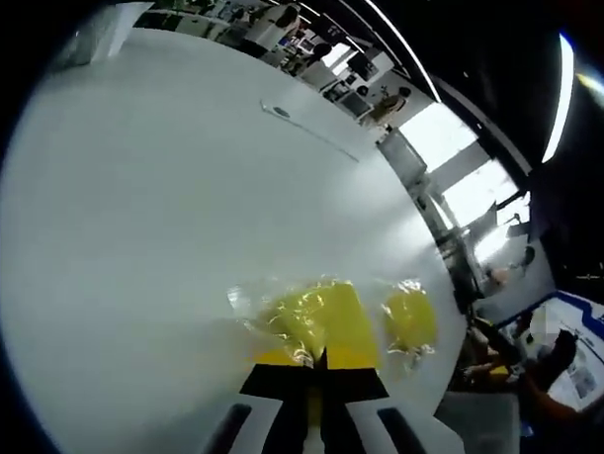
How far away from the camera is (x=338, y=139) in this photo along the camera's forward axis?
529 millimetres

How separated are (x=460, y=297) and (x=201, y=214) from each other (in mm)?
882

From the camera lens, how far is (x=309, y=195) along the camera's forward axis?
269 mm

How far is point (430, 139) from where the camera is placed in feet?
12.988

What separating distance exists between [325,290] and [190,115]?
0.248 metres

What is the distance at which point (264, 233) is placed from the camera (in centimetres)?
18.3

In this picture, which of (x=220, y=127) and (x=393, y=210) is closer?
(x=220, y=127)

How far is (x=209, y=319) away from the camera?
4.42 inches

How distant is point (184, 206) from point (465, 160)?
4.997 metres

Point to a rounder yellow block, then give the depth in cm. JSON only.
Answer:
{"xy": [408, 318], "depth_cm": 21.1}

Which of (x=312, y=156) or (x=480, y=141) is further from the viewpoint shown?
(x=480, y=141)

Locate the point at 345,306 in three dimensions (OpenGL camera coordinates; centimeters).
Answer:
(2.8, -5.1, -12.6)

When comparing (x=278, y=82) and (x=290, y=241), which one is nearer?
(x=290, y=241)

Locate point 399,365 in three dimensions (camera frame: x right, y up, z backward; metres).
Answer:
(0.118, -0.168, -0.194)

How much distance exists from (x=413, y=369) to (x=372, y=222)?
255 mm

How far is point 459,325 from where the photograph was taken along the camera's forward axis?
1.480 ft

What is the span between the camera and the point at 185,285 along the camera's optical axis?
0.115 m

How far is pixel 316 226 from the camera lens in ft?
0.792
